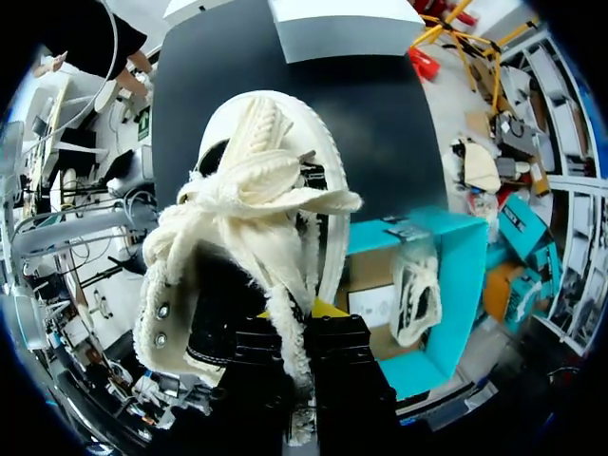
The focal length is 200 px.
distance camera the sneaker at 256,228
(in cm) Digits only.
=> 8.5
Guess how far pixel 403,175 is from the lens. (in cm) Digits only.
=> 37.0
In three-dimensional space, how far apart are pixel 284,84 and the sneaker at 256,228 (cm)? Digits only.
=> 40.1
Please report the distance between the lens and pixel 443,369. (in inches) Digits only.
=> 12.4
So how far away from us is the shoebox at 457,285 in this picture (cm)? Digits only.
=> 30.8
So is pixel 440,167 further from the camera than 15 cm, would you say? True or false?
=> true
